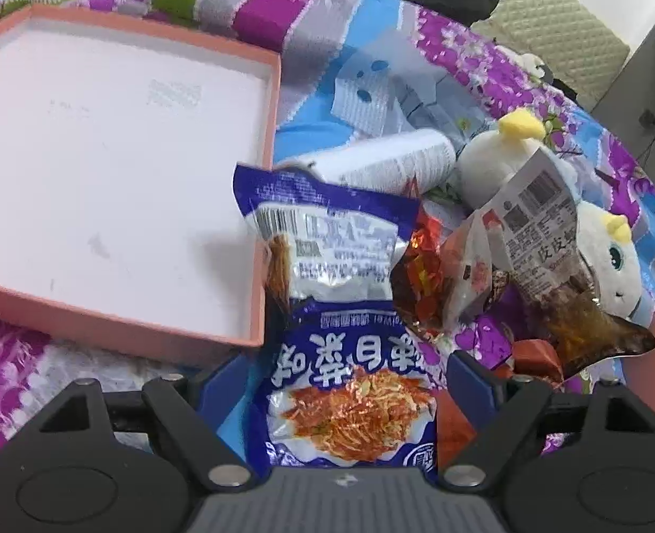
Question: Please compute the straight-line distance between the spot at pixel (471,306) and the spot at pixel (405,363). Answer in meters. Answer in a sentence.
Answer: The spot at pixel (471,306) and the spot at pixel (405,363) are 0.081 m apart.

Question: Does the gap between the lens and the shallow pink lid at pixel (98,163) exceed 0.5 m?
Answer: No

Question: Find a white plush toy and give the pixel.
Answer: (610,254)

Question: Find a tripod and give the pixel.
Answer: This image doesn't seem to have a tripod in it.

